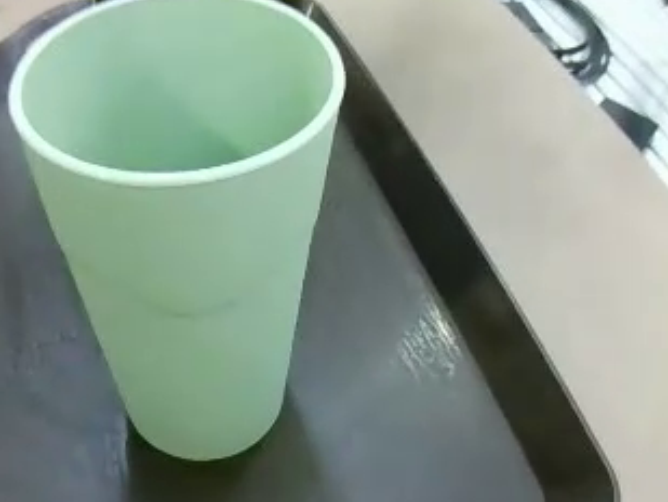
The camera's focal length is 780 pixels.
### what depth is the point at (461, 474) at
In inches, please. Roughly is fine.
12 inches.

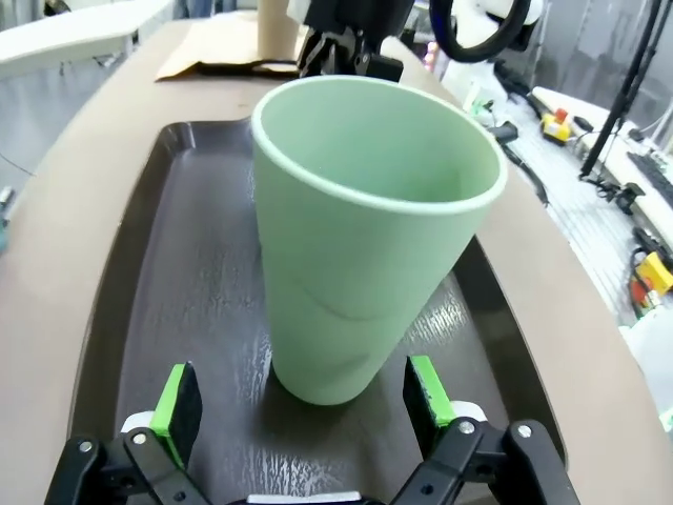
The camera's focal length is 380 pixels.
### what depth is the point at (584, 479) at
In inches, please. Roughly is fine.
8 inches.

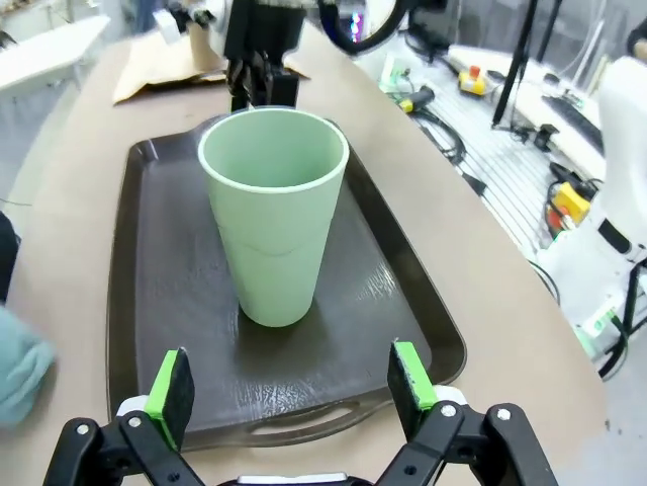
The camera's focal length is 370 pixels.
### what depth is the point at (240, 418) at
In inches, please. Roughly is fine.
10 inches.

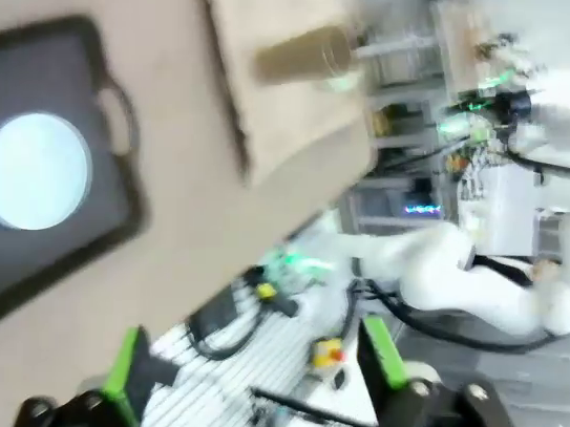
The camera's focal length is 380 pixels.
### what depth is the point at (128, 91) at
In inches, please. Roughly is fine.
18 inches.

